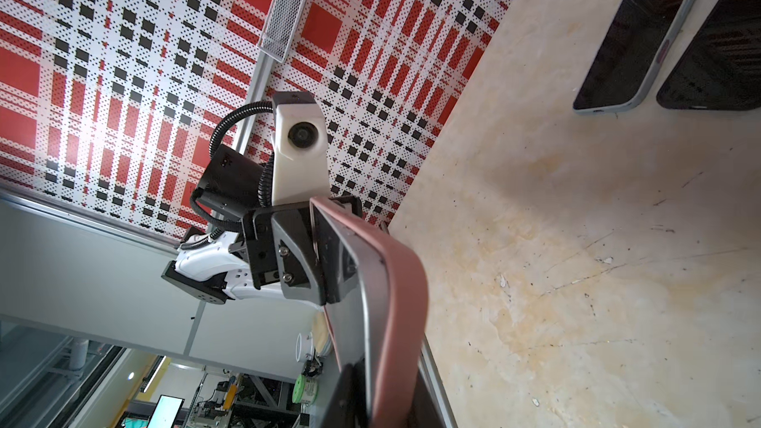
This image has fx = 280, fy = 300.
Operator: In the direction the gripper is pointing, would moving 60 centimeters leave the fingertips short of the phone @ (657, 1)?
Robot: No.
Operator: Say left or right: where is the gripper relative to the phone in the picture?
Robot: left
Operator: Considering only vertical motion in the image, which direction moves the gripper away from the phone?
Robot: down
